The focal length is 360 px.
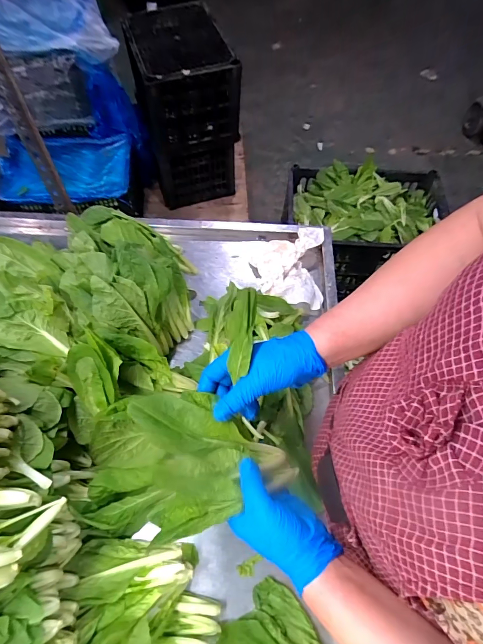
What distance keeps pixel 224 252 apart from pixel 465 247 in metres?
0.419

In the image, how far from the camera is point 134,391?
488mm

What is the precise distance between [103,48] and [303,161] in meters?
0.972

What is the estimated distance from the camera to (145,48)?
44.90 inches

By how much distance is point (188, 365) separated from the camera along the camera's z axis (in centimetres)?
56.0

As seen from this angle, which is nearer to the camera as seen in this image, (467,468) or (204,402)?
(467,468)

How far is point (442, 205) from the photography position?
111.9 centimetres

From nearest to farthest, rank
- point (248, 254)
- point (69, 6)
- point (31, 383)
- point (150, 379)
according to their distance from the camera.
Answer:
point (31, 383), point (150, 379), point (248, 254), point (69, 6)

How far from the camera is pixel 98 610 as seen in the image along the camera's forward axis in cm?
35.4

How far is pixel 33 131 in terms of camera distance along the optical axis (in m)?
0.574

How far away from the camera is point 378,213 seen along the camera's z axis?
1034 mm

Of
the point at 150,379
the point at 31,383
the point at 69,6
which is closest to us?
the point at 31,383

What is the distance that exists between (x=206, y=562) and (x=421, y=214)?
1.094m

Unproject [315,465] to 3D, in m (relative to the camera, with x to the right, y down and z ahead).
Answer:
(0.093, 0.186, 0.440)

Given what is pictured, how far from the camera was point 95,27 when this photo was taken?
1108 millimetres

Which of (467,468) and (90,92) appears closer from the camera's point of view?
(467,468)

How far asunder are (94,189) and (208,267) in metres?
0.775

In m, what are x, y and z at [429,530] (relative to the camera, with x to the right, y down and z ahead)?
(0.116, 0.130, 0.212)

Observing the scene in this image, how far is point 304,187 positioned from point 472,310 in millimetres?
1037

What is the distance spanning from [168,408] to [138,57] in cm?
115.9

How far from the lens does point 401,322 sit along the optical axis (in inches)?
14.98

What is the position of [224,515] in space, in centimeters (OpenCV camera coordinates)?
(-1.8, 19.8, 33.9)
